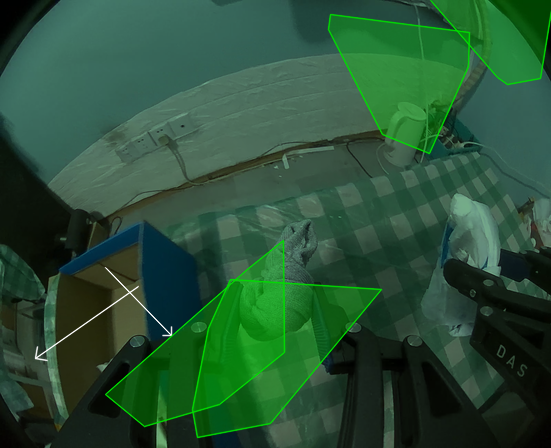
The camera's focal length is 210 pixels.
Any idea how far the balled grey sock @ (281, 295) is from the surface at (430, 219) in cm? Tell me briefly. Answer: Around 29.8cm.
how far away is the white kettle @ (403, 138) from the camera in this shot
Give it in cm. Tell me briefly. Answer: 63.0cm, roughly.
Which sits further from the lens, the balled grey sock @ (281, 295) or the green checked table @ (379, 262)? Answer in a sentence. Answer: I'd go with the green checked table.
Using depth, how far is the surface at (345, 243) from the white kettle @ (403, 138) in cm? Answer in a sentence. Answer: It comes to 65.0cm.
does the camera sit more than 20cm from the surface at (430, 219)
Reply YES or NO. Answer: YES
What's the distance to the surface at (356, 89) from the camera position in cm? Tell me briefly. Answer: Somewhere near 61.8cm.
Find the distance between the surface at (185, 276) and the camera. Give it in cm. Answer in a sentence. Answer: The surface at (185, 276) sits about 23.7cm away.
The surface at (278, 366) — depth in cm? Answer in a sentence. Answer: The depth is 20.1cm.
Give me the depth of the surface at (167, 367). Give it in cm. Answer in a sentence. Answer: The camera is 6.4cm from the surface at (167, 367).
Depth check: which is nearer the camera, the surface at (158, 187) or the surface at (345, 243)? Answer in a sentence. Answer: The closer one is the surface at (345, 243).
